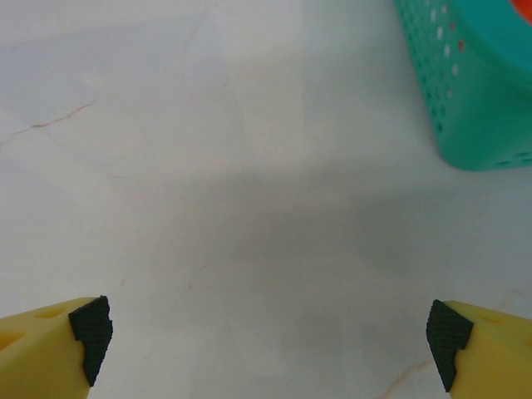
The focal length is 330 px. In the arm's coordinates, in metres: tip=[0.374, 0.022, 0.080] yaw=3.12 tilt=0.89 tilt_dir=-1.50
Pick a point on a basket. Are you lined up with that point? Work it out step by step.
Basket: at (466, 61)
Going straight down, the gripper lands at: (283, 327)
Error right in the picture ≈ 0.073 m
Error up in the picture ≈ 0.089 m
Picture right, in the arm's axes = (cos(yaw), sin(yaw)) = (cos(3.12), sin(3.12)) = (-1.000, 0.022)
Picture up, in the arm's axes = (-sin(yaw), cos(yaw)) = (-0.022, -1.000)
Move = error right × picture right + error up × picture up = 0.073 × (-1.000, 0.022) + 0.089 × (-0.022, -1.000) = (-0.075, -0.087) m
Target = tip + move = (0.374, 0.022) + (-0.075, -0.087) = (0.299, -0.065) m
Distance to move = √((-0.075)² + (-0.087)²) = 0.115 m
Lined up (within 0.02 m)? 0.115 ≥ 0.02, so no
